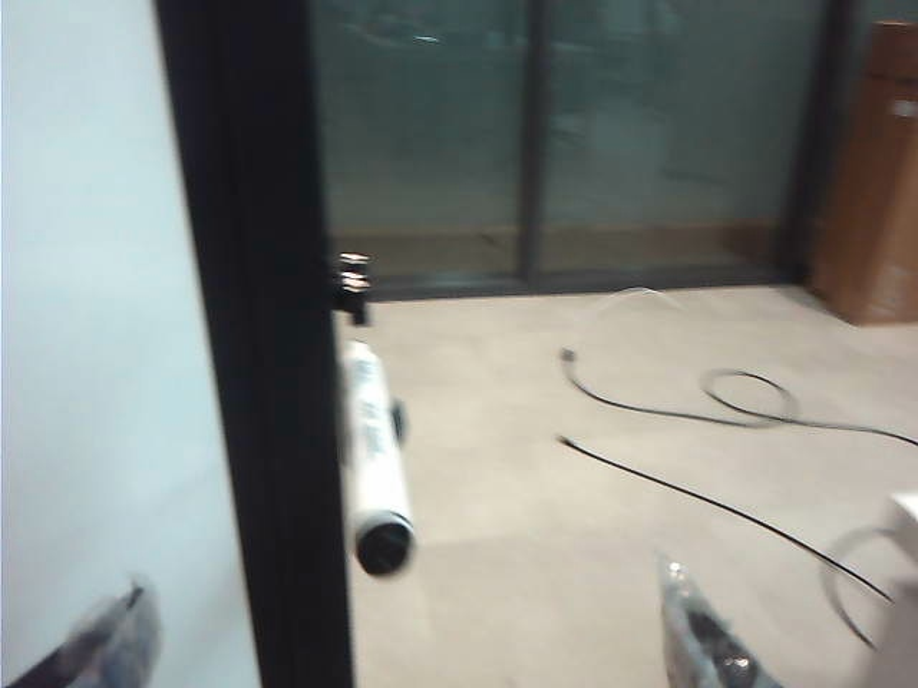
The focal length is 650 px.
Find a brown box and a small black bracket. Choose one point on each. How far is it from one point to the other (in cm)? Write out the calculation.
Brown box: pixel (877, 172), depth ≈ 208.5 cm
Small black bracket: pixel (353, 281), depth ≈ 19.2 cm
Gap in the image plane ≈ 143.6 cm
Depth gap = 208.5 - 19.2 = 189.3 cm
Distance = sqrt(gap in the image plane^2 + depth gap^2) = sqrt(143.6^2 + 189.3^2) = 237.6 cm
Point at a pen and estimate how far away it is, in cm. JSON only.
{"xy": [373, 457], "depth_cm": 19.2}
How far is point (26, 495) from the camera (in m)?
0.205
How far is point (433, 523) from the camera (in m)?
1.352
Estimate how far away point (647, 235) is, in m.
2.389
